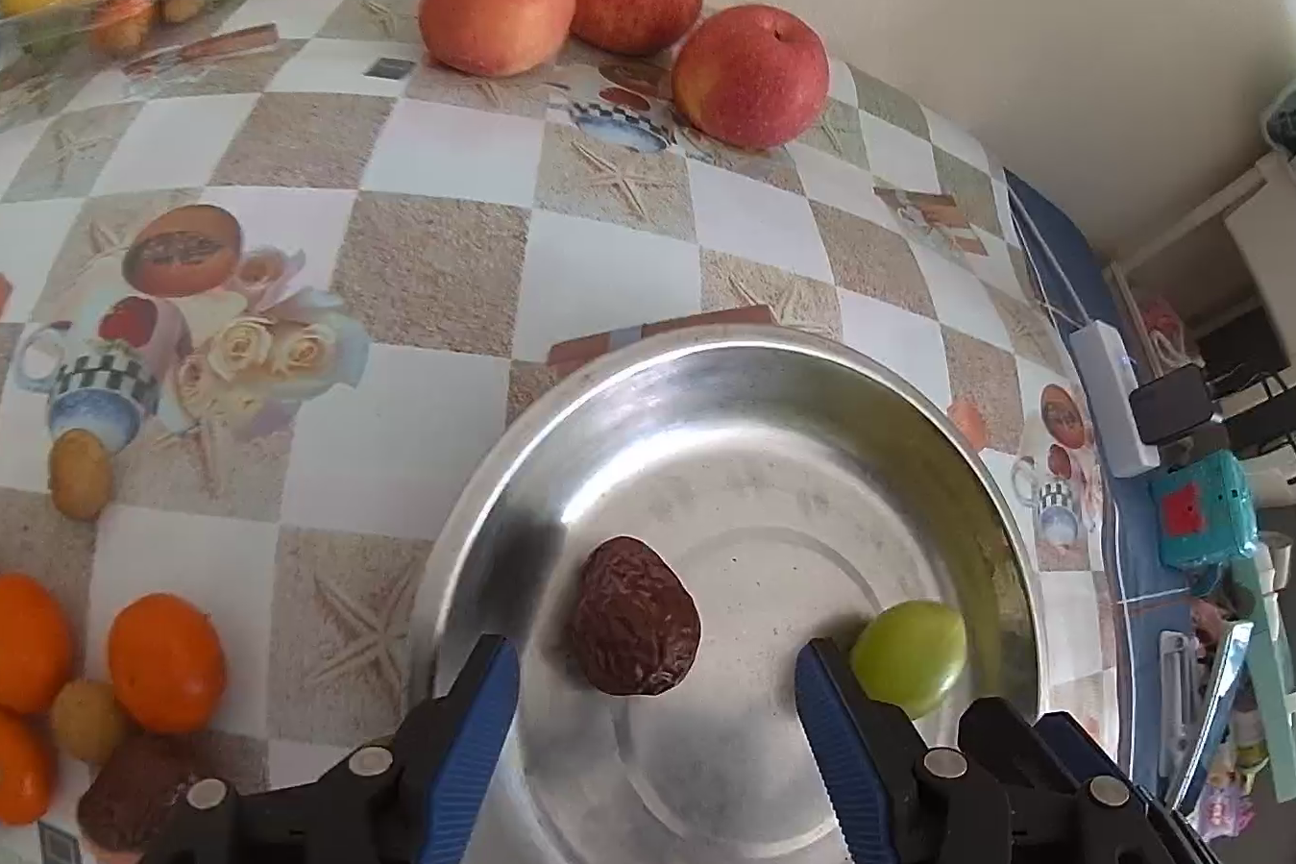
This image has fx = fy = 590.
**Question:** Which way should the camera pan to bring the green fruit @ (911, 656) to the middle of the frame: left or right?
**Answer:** Right

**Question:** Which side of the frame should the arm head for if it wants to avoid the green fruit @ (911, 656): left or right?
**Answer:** Left

